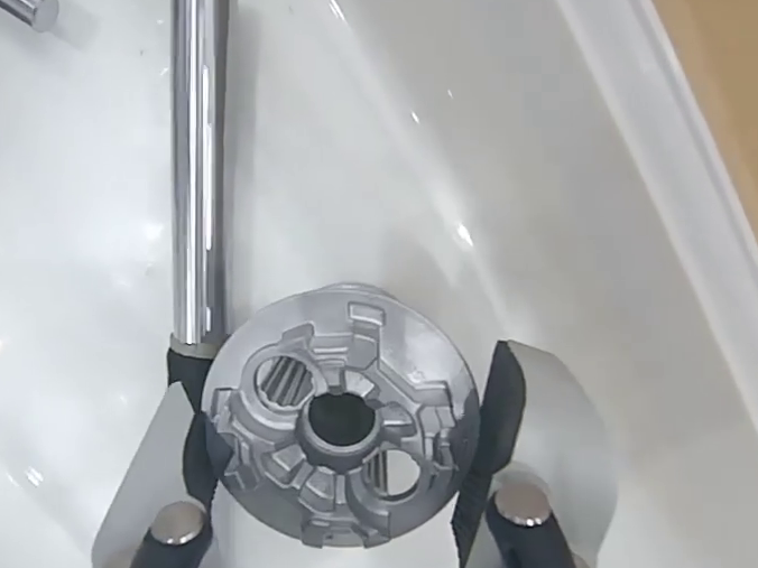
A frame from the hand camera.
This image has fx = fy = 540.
Would the round cast hub make it through a 3 cm-wide passage?
nope
What's the depth of the steel rod in this frame?
Somewhere near 14.4 cm.
